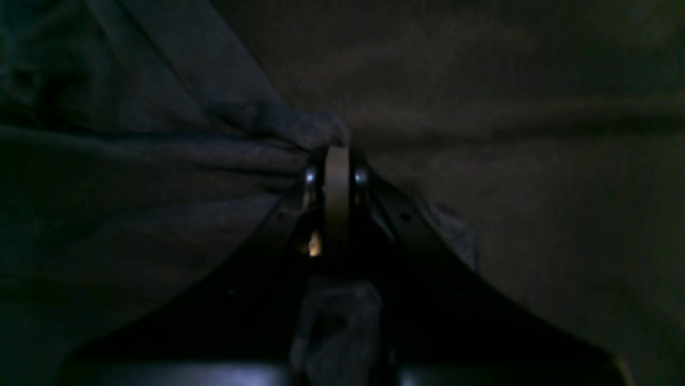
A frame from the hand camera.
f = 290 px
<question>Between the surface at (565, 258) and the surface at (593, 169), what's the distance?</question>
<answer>Roughly 5.3 centimetres in a straight line.</answer>
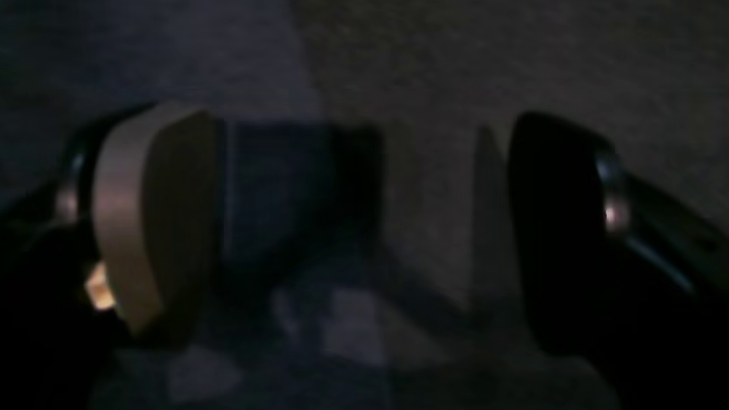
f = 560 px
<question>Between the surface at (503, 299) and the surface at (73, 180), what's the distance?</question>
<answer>Roughly 11.3 centimetres in a straight line.</answer>
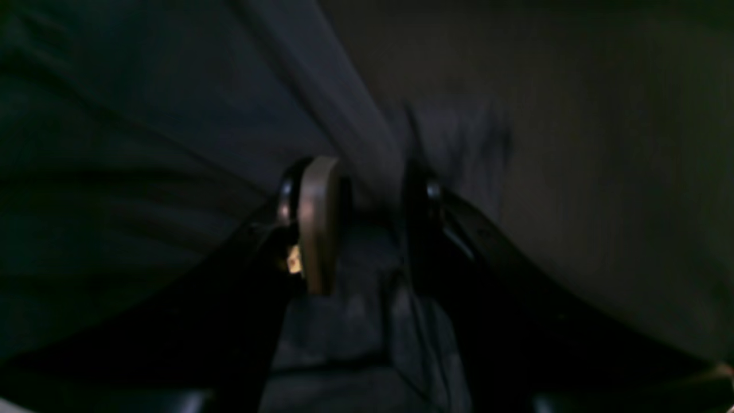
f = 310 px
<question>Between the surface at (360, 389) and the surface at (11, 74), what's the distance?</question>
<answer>Roughly 24.9 centimetres in a straight line.</answer>
